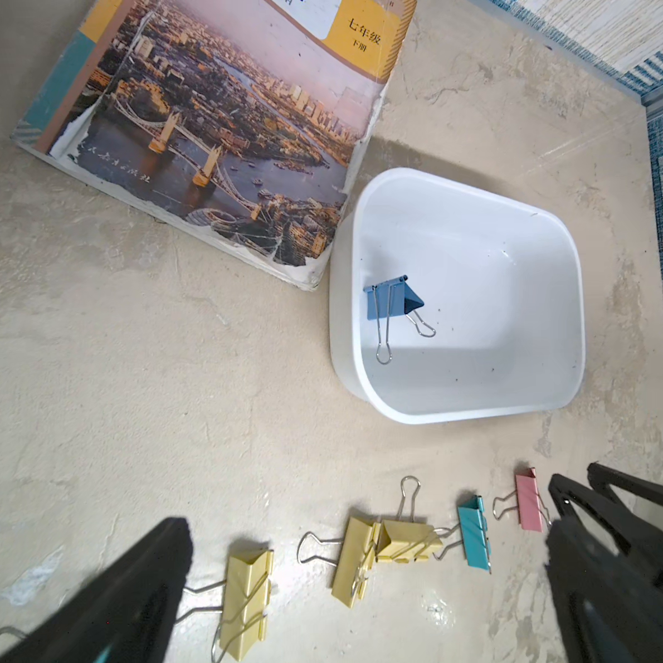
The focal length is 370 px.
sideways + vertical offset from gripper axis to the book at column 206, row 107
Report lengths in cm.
10.4 to the left, 9.6 up
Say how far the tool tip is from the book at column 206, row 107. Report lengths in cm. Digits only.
25.2
